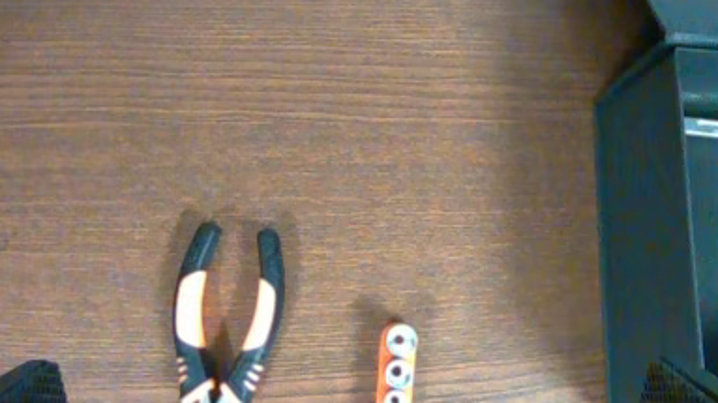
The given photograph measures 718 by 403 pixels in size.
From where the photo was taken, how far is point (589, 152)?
1.165 ft

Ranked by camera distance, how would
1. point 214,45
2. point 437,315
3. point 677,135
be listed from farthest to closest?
point 214,45 → point 437,315 → point 677,135

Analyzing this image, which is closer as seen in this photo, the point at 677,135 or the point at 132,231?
the point at 677,135

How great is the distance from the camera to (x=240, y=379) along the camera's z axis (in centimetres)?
30.6

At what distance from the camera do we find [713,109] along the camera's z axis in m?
0.353

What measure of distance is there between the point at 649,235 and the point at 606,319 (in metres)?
0.061

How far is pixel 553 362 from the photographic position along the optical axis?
33.1 cm

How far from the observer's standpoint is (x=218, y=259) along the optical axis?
334 millimetres

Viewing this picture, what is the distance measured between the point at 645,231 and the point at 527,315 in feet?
0.251

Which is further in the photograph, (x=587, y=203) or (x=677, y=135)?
(x=587, y=203)

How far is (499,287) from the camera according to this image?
0.337 meters

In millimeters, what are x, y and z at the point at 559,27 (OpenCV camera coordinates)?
(123, -107, 369)

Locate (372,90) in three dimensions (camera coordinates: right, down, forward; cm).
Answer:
(0.8, -6.5, 35.6)

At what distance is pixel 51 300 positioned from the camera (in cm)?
32.5

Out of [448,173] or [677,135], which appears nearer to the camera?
[677,135]

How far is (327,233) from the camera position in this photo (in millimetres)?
339

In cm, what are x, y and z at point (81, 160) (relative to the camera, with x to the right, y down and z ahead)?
(-15.6, -2.3, 34.0)

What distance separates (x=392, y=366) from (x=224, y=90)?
18.0 centimetres

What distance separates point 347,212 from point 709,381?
266mm

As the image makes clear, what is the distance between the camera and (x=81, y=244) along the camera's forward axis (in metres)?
0.331

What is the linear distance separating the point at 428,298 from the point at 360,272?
39mm

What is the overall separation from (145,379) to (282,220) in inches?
4.29

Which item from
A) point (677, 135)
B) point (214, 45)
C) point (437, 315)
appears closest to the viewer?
point (677, 135)
